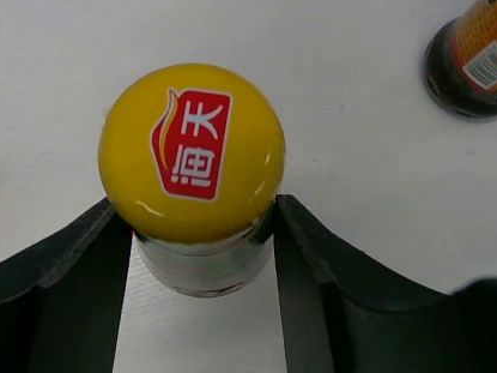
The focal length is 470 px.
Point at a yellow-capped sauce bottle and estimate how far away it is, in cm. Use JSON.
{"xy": [193, 142], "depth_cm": 7.5}
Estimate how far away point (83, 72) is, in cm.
31.2
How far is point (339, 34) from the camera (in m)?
0.313
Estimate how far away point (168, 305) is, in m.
0.277
